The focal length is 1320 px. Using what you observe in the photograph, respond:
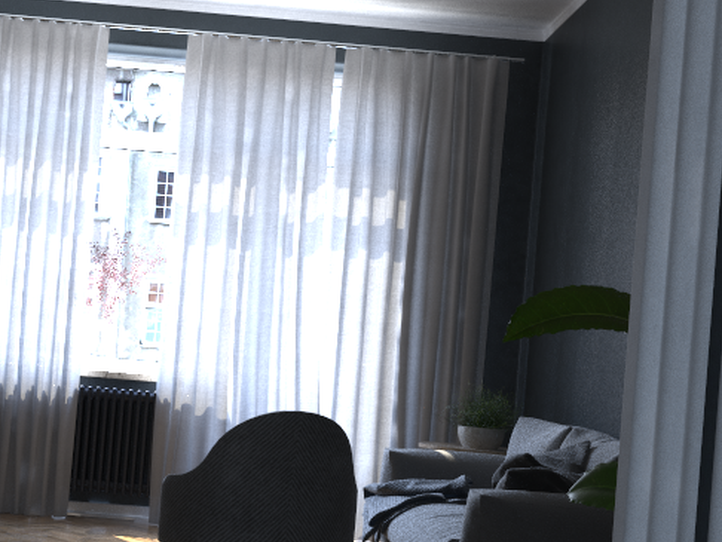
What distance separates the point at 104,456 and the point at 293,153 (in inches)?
79.7

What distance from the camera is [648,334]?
884mm

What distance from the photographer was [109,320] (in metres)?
7.68

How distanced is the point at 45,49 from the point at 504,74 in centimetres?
260

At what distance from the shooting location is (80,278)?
7274 millimetres

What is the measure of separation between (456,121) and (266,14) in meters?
1.26

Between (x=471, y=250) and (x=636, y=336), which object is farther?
(x=471, y=250)

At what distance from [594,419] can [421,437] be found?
4.93 ft

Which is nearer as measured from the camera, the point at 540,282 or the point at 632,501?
the point at 632,501

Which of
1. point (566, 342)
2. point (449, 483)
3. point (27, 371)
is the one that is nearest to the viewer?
point (449, 483)

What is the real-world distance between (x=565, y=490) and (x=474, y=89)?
3615 millimetres

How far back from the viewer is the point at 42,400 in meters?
7.21

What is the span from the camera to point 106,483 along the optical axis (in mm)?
7246

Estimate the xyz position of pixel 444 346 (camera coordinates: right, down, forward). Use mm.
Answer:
(468, 429, 7473)

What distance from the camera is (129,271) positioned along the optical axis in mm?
7708

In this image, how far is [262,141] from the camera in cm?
746

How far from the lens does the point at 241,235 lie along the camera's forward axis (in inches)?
290

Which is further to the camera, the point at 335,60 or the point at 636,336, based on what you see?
the point at 335,60

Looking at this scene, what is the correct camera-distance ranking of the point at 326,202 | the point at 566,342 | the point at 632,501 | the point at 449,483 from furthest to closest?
the point at 326,202 → the point at 566,342 → the point at 449,483 → the point at 632,501

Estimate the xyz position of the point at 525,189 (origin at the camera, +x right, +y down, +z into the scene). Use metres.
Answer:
(0.94, -0.47, 7.78)

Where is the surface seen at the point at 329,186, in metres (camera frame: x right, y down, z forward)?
(-0.19, -0.50, 7.87)

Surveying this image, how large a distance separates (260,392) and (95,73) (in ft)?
6.62

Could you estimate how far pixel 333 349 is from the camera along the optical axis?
742cm
